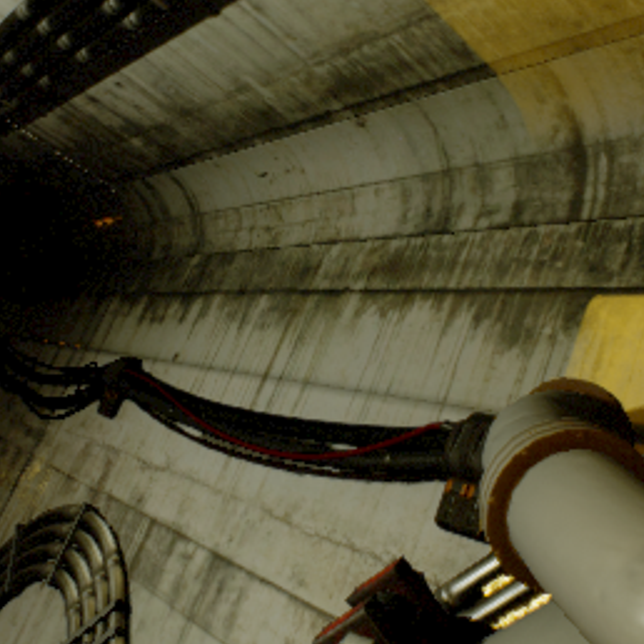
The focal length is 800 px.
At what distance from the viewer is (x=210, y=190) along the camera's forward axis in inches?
197

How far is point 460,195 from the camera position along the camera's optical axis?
11.1ft

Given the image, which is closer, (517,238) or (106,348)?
(517,238)

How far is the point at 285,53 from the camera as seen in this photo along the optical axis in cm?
333

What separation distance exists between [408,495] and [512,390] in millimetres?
525

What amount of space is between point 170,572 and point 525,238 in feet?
7.14

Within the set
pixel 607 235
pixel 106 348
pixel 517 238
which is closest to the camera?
pixel 607 235

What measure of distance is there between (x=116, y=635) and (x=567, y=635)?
109 inches

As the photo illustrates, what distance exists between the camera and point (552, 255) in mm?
2883

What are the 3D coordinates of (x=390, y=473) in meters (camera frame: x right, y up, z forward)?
(0.24, -0.53, 2.92)

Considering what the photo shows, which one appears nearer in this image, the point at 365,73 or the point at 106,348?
the point at 365,73

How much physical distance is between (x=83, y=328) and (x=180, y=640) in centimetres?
325

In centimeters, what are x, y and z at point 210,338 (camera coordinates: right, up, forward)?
(-63, -8, 451)

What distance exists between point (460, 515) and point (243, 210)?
8.91 feet

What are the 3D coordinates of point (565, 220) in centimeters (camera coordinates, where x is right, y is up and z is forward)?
(88, 37, 290)

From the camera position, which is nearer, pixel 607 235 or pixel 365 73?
pixel 607 235

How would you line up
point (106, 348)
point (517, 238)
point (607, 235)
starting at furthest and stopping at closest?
point (106, 348), point (517, 238), point (607, 235)

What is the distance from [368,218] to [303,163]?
55 centimetres

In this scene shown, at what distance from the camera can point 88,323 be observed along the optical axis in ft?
20.0

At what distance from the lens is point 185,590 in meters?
3.56

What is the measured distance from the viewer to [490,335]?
2.93 metres

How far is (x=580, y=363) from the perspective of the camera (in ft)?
8.47

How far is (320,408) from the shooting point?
11.4 feet
